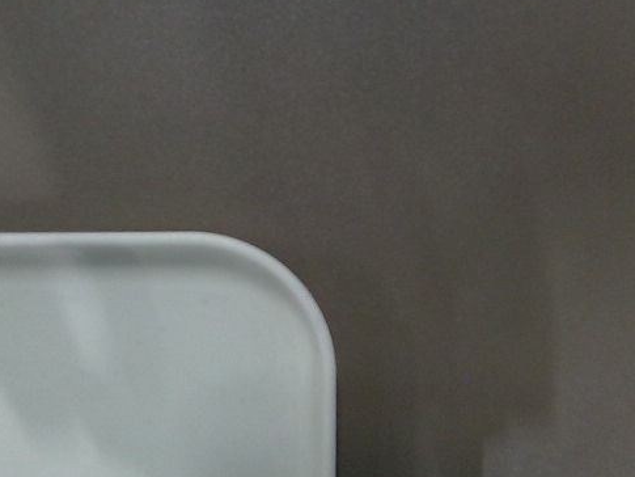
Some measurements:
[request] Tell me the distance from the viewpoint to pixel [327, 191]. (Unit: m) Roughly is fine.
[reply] 0.15 m
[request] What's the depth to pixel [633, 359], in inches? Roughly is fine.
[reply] 6 in
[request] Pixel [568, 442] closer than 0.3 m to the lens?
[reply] yes
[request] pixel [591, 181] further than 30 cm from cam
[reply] no
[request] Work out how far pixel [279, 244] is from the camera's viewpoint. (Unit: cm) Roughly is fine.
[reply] 16 cm
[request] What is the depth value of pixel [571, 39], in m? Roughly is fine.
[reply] 0.15 m
